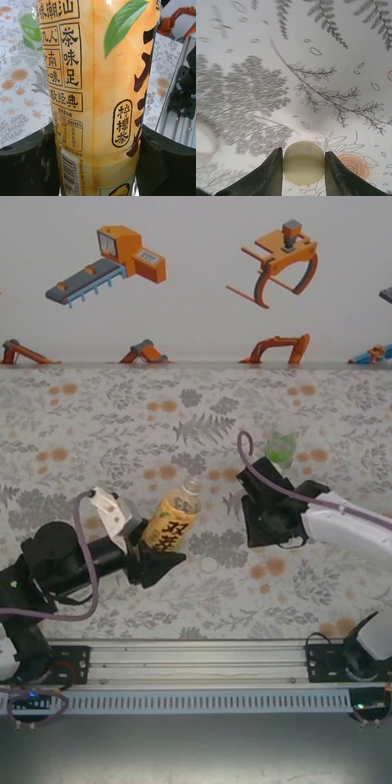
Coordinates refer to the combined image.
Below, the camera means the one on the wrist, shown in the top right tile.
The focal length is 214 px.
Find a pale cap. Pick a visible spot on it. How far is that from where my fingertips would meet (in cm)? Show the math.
Where the fingertips would meet: pixel (304, 154), depth ~ 14.9 cm
Pale cap: pixel (303, 165), depth ~ 13.9 cm
Ahead = object depth - fingertip depth = 13.9 - 14.9 = -1.0 cm
Right of the fingertips ~ -0.1 cm
Down from the fingertips ~ 0.6 cm
Distance = sqrt(ahead**2 + right**2 + down**2) = sqrt((-1.0)**2 + (-0.1)**2 + 0.6**2) = 1.2 cm
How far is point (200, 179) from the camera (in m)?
0.220
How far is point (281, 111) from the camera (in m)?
0.176
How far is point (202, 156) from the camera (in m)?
0.203
